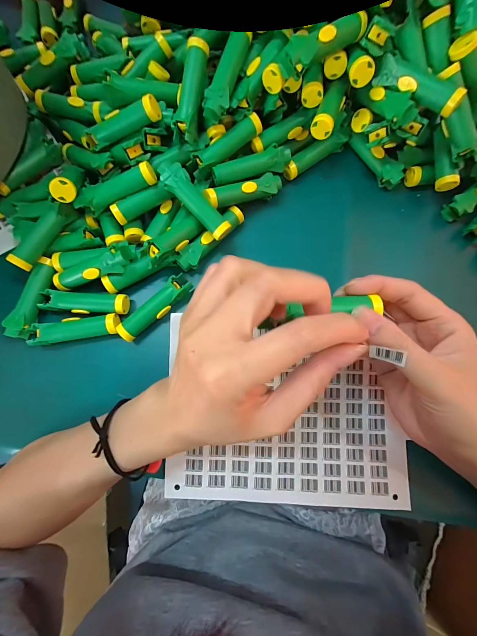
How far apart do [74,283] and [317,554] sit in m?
0.403

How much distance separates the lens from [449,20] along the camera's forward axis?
0.223 metres

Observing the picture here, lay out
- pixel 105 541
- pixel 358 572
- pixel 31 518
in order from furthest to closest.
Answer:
pixel 105 541 → pixel 358 572 → pixel 31 518

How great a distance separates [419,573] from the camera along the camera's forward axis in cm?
54.2

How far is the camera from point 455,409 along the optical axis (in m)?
0.156

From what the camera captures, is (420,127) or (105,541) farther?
(105,541)

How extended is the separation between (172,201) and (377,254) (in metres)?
0.243

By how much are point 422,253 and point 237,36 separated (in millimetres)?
282

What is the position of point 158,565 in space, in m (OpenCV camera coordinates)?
(-0.094, 0.291, 0.315)

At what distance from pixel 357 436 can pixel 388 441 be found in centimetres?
2.7

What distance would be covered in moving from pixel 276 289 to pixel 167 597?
0.306 m

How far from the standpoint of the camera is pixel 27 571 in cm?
20.7

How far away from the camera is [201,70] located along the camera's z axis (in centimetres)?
23.9

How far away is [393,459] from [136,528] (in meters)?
0.371

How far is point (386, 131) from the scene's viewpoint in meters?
0.257

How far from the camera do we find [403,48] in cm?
23.6

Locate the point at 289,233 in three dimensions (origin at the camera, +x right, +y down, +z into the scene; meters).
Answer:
(0.059, -0.097, 0.307)

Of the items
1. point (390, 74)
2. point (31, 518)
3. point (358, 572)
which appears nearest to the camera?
point (31, 518)

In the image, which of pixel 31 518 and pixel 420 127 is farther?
pixel 420 127

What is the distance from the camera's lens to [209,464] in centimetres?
23.5

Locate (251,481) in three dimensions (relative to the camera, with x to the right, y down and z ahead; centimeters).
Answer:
(1.2, 14.3, 23.4)

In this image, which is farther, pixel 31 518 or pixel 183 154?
pixel 183 154

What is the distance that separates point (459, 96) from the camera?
215 millimetres
